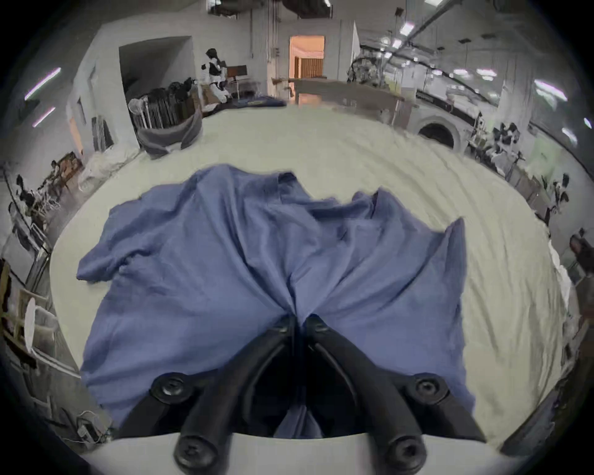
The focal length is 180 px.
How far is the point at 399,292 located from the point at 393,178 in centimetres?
21.7

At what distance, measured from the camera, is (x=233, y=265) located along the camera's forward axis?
160mm

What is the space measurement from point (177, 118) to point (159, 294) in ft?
16.810

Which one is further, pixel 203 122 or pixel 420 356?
pixel 203 122

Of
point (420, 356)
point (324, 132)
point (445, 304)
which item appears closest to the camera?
point (420, 356)

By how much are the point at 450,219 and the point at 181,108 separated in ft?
16.514

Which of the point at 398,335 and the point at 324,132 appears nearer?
the point at 398,335

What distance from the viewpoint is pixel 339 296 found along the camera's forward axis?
151 mm

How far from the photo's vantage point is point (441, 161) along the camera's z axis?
40.8 cm

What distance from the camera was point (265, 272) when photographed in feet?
0.504

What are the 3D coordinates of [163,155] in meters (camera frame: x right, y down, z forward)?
(-0.326, -0.203, 0.318)

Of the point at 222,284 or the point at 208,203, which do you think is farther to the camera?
the point at 208,203

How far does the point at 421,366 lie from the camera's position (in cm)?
11.4

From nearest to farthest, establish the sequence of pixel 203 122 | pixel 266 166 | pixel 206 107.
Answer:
pixel 266 166 < pixel 203 122 < pixel 206 107

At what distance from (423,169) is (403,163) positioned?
6.3 centimetres

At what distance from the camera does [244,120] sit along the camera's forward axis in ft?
1.539

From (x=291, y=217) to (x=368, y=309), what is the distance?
12.2 centimetres

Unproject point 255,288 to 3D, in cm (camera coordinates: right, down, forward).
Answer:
(-3.6, 4.4, 14.8)

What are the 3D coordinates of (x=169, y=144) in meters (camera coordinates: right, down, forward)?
(-0.344, -0.254, 0.351)

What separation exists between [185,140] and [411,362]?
549 millimetres

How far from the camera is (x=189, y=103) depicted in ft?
9.332

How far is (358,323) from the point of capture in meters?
0.145

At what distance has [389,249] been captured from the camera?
181 mm
